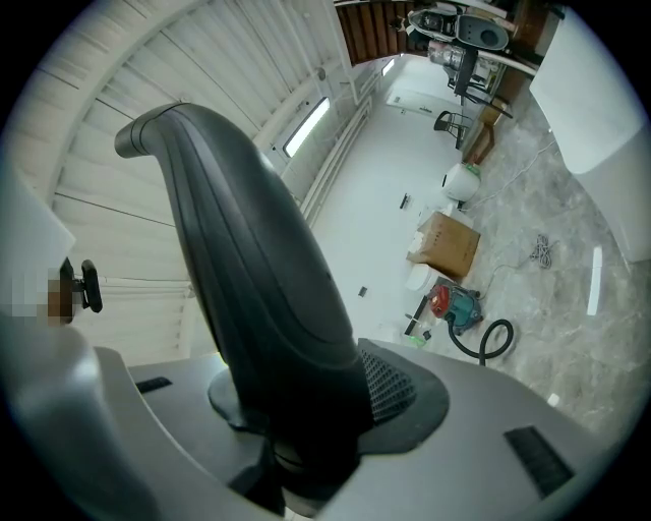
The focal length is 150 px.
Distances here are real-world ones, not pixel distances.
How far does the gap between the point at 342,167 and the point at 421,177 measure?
158.2 centimetres

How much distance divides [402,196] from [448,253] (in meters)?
1.49

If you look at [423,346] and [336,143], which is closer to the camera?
[423,346]

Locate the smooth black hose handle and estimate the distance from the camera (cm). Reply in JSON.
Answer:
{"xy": [254, 275], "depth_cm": 6.1}

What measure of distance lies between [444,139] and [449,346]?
3903 millimetres

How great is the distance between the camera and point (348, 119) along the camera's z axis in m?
2.50

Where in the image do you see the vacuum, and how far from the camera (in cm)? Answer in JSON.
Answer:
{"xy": [453, 305], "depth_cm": 105.3}

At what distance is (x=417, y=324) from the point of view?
217.4 cm

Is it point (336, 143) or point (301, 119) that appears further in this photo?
point (336, 143)

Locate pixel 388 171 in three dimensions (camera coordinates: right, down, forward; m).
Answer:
(1.169, -1.757, 2.617)

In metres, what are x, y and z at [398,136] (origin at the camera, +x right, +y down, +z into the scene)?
(1.529, -2.718, 2.617)

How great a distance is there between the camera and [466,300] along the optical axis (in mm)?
1045

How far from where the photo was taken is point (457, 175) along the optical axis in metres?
1.77

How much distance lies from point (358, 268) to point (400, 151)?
8.420 feet

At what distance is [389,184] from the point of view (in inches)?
101.96

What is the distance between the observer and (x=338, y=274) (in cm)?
269.6

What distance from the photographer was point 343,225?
9.045 ft

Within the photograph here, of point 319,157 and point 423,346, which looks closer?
point 423,346

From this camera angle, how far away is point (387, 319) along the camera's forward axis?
2.40 m
